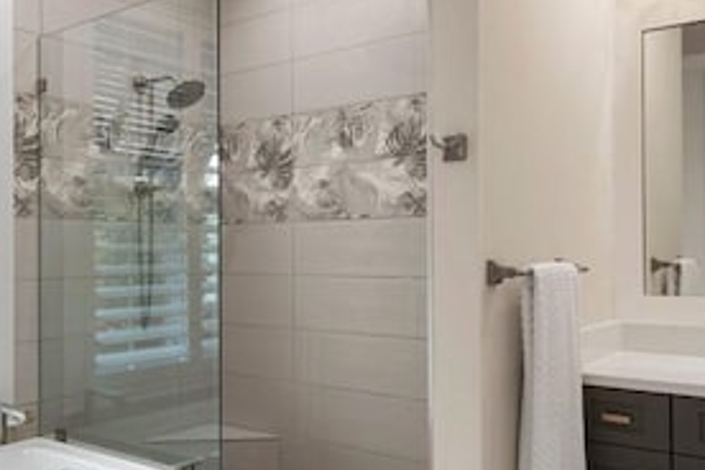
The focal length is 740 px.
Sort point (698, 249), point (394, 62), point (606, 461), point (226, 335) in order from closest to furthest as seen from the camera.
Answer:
point (606, 461) < point (698, 249) < point (394, 62) < point (226, 335)

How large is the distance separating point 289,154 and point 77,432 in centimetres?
149

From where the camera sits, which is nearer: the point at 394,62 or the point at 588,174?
the point at 588,174

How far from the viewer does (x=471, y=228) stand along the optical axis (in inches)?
69.6

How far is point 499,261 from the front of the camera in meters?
1.85

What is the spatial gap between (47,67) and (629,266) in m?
2.34

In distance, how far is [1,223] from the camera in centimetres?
280

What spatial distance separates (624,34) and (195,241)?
1.66 m

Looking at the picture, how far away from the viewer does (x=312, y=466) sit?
10.7ft

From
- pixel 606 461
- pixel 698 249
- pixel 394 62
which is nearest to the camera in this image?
pixel 606 461

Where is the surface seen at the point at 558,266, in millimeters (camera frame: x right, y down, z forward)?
(525, 84, 1940)

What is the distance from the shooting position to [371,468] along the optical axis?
309cm

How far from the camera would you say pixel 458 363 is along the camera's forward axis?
1.79 meters

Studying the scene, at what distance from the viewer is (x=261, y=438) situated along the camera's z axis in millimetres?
3353

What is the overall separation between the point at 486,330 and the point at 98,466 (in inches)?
61.0

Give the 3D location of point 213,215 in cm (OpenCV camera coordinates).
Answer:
(-51, -7, 268)

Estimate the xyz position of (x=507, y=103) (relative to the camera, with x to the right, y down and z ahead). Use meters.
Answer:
(0.38, -0.33, 1.89)

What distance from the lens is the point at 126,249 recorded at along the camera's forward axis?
9.01 feet

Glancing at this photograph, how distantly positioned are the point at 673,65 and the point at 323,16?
1.45 m

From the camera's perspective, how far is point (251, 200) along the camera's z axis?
3.53 meters

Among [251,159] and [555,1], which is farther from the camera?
[251,159]

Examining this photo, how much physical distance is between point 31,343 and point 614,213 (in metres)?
2.28

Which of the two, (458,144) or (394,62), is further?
(394,62)
